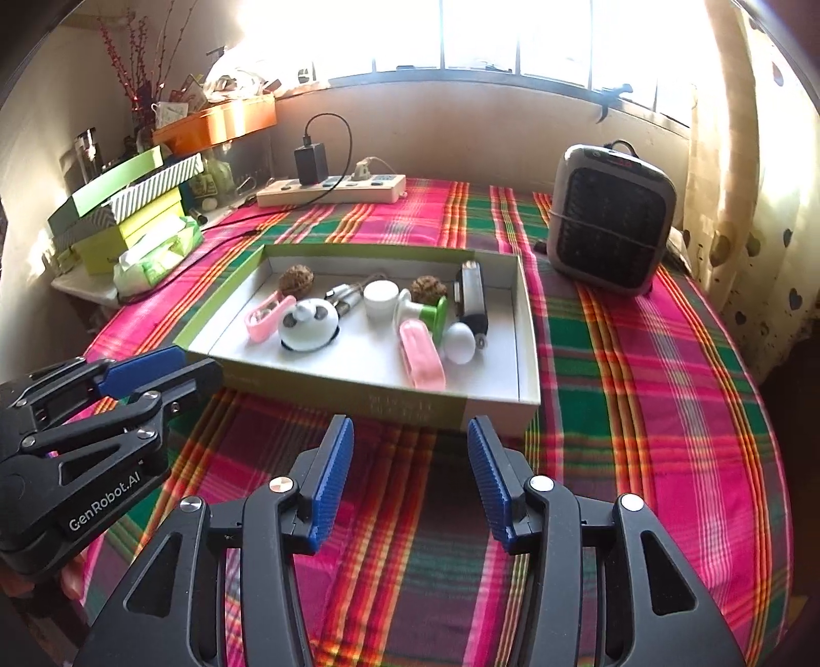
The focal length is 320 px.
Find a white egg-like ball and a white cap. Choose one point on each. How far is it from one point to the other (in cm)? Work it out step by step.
White egg-like ball: at (460, 344), depth ≈ 19.5 cm
White cap: at (381, 300), depth ≈ 23.0 cm
Gap across the image ≈ 6.1 cm
Depth gap = 23.0 − 19.5 = 3.5 cm
Distance = √(gap across the image² + depth gap²) = √(6.1² + 3.5²) = 7.0 cm
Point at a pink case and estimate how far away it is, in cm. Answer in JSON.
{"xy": [422, 354], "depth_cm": 18.5}
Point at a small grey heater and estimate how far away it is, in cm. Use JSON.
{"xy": [610, 226], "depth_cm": 22.2}
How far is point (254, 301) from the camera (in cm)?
26.9
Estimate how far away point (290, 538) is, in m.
0.06
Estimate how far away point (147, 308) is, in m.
0.28
